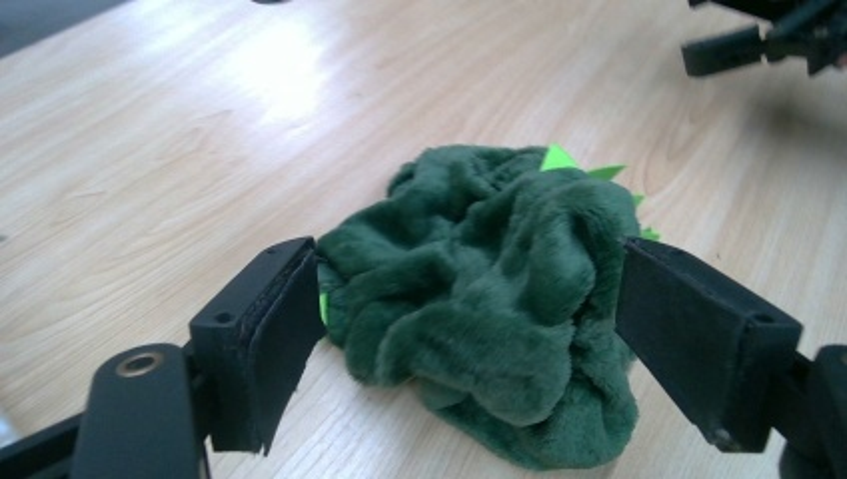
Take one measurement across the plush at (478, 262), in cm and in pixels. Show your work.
Physical span ≈ 14.4 cm
Opposite edges: (477, 437), (480, 146)
Span in the image = √((480 − 477)² + (437 − 146)²) = 291 px
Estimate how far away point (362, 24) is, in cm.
37.9
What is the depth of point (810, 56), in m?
0.236
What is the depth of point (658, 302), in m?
0.084
